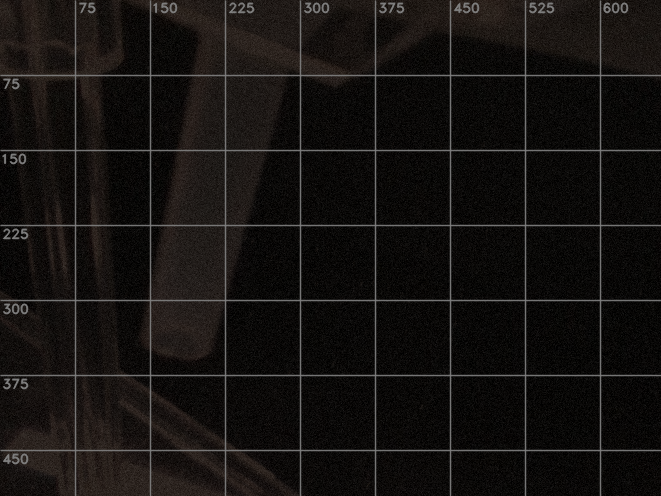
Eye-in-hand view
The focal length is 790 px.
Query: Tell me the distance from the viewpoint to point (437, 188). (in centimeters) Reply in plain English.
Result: It's 43.3 cm away.
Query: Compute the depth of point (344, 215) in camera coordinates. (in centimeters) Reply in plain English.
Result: Roughly 40.1 cm.
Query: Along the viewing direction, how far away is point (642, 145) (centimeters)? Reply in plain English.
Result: Its depth is about 51.0 cm.
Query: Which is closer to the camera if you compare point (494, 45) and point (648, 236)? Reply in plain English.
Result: Point (648, 236) is closer.
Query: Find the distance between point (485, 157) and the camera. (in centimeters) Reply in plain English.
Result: Depth: 47.2 cm.
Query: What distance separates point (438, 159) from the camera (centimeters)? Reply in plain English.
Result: I'd estimate 46.2 cm.
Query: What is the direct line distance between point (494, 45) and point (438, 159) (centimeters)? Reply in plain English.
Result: I get 22.3 cm.
